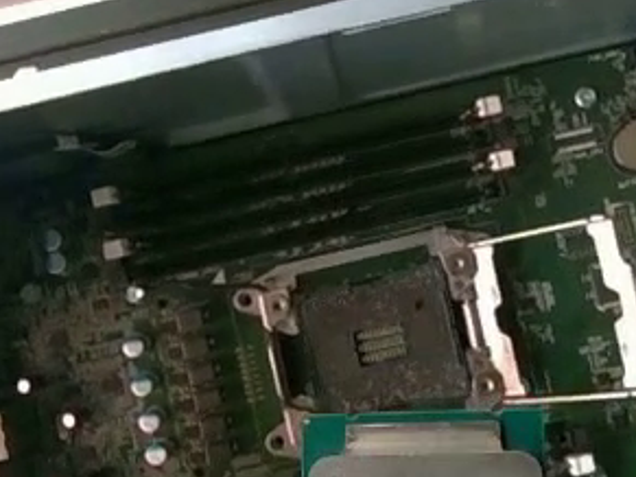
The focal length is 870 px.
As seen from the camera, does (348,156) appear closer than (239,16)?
No

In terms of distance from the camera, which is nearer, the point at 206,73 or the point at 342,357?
the point at 206,73

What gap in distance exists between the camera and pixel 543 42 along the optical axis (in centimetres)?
29.8

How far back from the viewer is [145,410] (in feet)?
1.104

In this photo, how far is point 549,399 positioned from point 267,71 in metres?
0.165

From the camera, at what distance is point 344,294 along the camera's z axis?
334 mm

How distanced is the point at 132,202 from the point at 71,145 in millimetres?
40

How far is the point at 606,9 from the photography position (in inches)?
10.63

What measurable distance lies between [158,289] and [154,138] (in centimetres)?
5.8

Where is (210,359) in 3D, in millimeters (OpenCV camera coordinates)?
(-40, 46, 336)

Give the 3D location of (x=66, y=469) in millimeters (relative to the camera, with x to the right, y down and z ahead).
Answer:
(-96, 88, 343)

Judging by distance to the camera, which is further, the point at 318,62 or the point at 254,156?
the point at 254,156

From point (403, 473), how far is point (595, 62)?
223 millimetres

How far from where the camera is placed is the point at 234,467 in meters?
0.339

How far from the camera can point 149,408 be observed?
1.112 ft

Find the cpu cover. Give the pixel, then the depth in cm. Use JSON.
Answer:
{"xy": [582, 305], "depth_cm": 32.8}

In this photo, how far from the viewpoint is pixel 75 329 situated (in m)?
0.345

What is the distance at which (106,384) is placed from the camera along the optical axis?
34.3 cm
